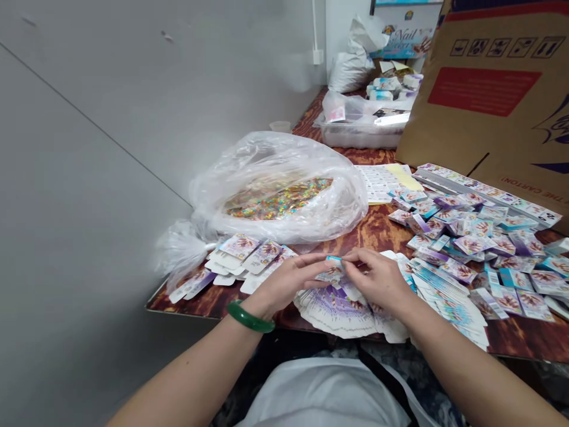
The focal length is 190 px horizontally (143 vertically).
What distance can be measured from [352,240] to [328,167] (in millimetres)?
244

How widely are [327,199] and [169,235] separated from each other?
336 mm

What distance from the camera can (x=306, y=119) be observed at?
3.825ft

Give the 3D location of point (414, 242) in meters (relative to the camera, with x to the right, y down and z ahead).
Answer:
(0.293, 0.089, 0.374)

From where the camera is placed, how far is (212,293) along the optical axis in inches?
16.24

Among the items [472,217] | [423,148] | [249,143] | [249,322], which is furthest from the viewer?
[423,148]

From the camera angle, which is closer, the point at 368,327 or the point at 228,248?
the point at 368,327

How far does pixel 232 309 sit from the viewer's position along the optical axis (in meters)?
0.252

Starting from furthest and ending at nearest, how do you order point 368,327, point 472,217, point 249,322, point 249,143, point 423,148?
point 423,148 → point 249,143 → point 472,217 → point 368,327 → point 249,322

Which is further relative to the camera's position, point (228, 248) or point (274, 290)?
point (228, 248)

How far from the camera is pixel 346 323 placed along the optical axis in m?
0.285

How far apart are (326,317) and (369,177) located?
0.522 metres

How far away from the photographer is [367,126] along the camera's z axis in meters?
0.678

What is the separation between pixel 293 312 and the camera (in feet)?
1.128

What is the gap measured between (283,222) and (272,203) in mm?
123

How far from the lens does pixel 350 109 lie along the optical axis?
764 millimetres

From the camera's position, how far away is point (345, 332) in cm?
28.1

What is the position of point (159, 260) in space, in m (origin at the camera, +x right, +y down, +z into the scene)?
(-0.245, 0.126, 0.443)

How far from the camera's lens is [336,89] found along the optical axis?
1.476 metres

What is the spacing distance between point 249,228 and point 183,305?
223 millimetres

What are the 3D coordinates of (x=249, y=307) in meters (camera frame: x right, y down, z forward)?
(-0.040, 0.153, 0.243)

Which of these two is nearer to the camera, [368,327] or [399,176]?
[368,327]

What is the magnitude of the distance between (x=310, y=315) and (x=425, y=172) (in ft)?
1.973
